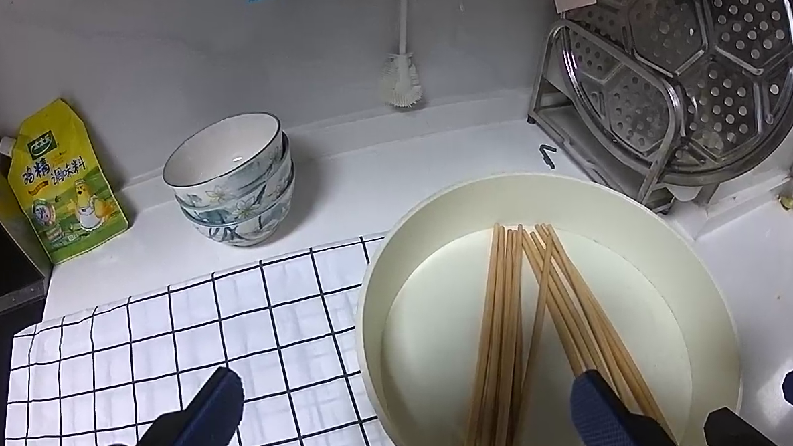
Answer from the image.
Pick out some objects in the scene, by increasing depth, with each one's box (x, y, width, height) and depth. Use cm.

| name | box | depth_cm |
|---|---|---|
| wooden chopstick | [543, 225, 129, 211] | 26.4 |
| patterned ceramic bowl | [179, 134, 115, 93] | 32.4 |
| patterned ceramic bowl | [194, 170, 101, 77] | 34.6 |
| patterned ceramic bowl | [163, 113, 125, 95] | 37.0 |
| metal rack | [528, 19, 157, 192] | 52.1 |

